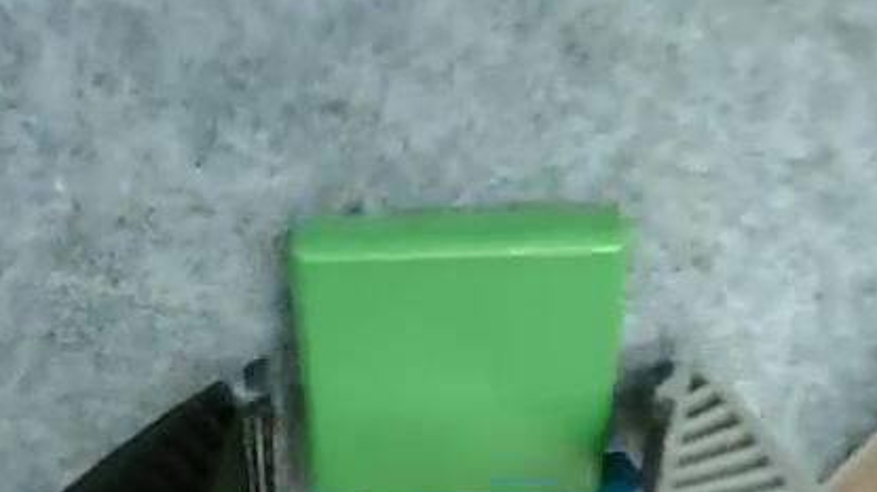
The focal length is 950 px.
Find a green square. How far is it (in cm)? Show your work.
Location: (459, 332)
Edges: (301, 360), (616, 349)
Size in the image = √((616 - 301)² + (360 - 349)²) = 315 px
Real size ≈ 3.4 cm
Depth = focal length · real size / size in the image = 950 · 3.4 / 315 = 10.3 cm
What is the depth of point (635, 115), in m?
0.100
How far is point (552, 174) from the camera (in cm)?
10.3
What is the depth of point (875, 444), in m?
0.119
